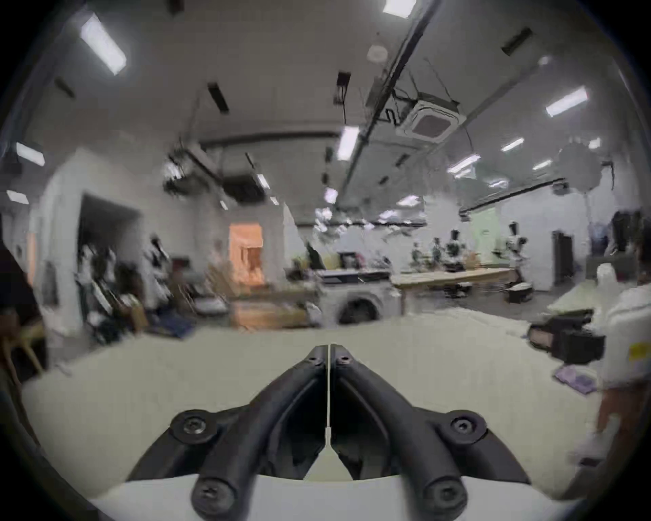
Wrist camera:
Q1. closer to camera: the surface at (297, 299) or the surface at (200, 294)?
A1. surface at (297, 299)

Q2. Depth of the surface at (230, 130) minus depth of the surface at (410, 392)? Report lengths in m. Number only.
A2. 3.53

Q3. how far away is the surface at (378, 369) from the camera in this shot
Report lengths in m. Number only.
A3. 0.53

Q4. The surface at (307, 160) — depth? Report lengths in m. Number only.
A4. 6.93

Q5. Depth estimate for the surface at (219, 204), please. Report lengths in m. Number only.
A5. 5.83

